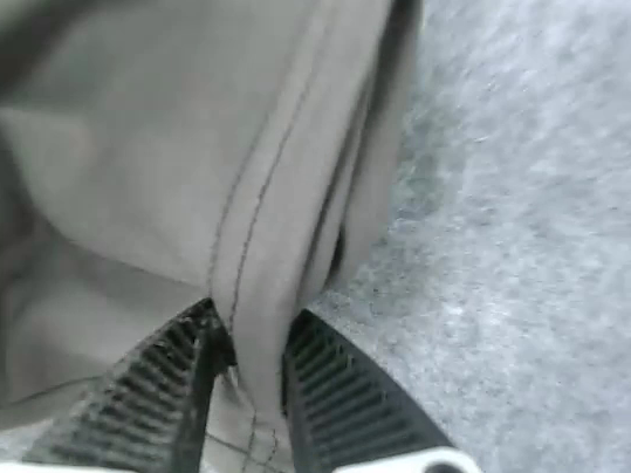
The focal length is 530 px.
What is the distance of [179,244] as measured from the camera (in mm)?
168

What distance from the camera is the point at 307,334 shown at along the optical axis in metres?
0.117

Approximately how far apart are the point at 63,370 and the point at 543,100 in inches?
7.60

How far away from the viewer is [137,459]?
8.0 centimetres

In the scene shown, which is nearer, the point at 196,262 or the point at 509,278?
the point at 196,262

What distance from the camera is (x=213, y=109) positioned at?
16.8cm

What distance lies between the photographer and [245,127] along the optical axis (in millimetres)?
164

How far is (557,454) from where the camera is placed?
0.218m

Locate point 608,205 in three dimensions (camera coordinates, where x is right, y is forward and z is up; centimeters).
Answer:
(10.4, 19.6, 1.1)

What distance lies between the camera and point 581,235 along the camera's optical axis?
0.198 meters

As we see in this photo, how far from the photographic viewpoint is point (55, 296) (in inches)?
7.22

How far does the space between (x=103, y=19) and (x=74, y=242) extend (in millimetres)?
75

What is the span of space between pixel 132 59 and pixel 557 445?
21.5 centimetres

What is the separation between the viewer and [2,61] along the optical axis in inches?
6.39

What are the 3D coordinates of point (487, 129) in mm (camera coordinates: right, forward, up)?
(60, 189, 37)

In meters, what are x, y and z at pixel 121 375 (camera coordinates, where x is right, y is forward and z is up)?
(-0.035, 0.096, -0.025)

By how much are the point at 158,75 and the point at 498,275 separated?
13.9cm

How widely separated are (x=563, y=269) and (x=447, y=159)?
2.35 inches

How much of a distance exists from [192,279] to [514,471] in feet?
0.500
